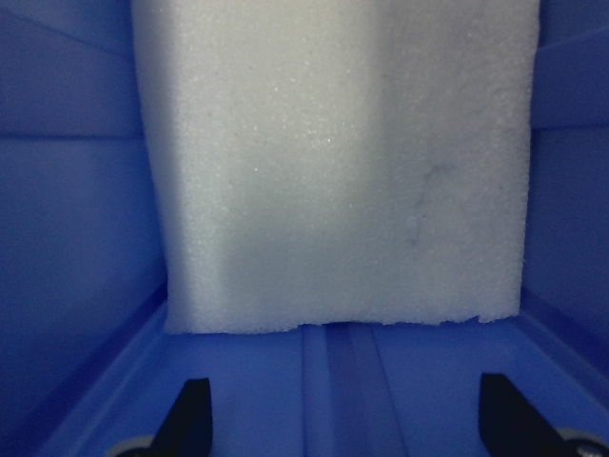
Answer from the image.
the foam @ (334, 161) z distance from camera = 19.0 centimeters.
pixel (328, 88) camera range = 18.5 centimeters.
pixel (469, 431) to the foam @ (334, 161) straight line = 11.4 centimeters.
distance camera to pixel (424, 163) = 19.1 centimeters.
